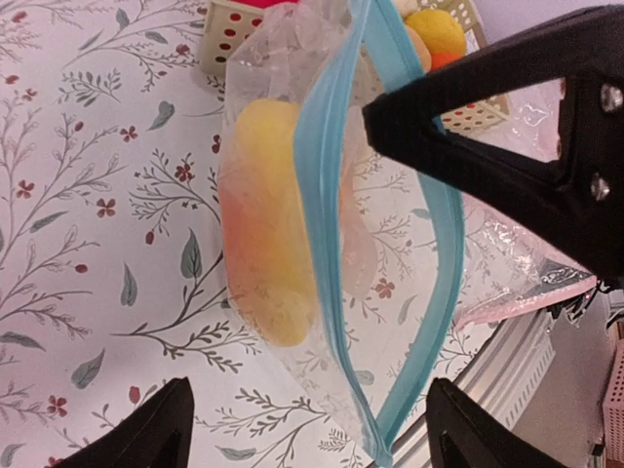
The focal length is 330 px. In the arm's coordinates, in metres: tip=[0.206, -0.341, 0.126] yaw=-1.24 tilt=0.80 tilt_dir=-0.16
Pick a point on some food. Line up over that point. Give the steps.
Food: pixel (439, 29)
Going straight down, the gripper lands at: (227, 350)
Offset right in the image ≈ 0.175 m
Offset up in the image ≈ 0.296 m
Image right, in the arm's axes = (cos(yaw), sin(yaw)) = (cos(-1.24), sin(-1.24)) = (0.325, -0.946)
Image up, in the arm's axes = (-sin(yaw), cos(yaw)) = (0.946, 0.325)
Move = offset right · image right + offset up · image up = 0.175 · (0.325, -0.946) + 0.296 · (0.946, 0.325) = (0.337, -0.069) m
Target = tip + move = (0.206, -0.341) + (0.337, -0.069) = (0.543, -0.410) m
Distance to move = √(0.337² + (-0.069)²) = 0.344 m
Lined up already (within 0.02 m)? 0.344 ≥ 0.02, so no
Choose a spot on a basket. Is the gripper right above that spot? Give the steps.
Basket: pixel (230, 19)
Going straight down, the gripper lands at: (227, 350)
Offset right in the image ≈ -0.028 m
Offset up in the image ≈ 0.198 m
Image right, in the arm's axes = (cos(yaw), sin(yaw)) = (cos(-1.24), sin(-1.24)) = (0.325, -0.946)
Image up, in the arm's axes = (-sin(yaw), cos(yaw)) = (0.946, 0.325)
Move = offset right · image right + offset up · image up = -0.028 · (0.325, -0.946) + 0.198 · (0.946, 0.325) = (0.178, 0.091) m
Target = tip + move = (0.206, -0.341) + (0.178, 0.091) = (0.384, -0.250) m
Distance to move = √(0.178² + 0.091²) = 0.200 m
Lined up (within 0.02 m)? 0.200 ≥ 0.02, so no
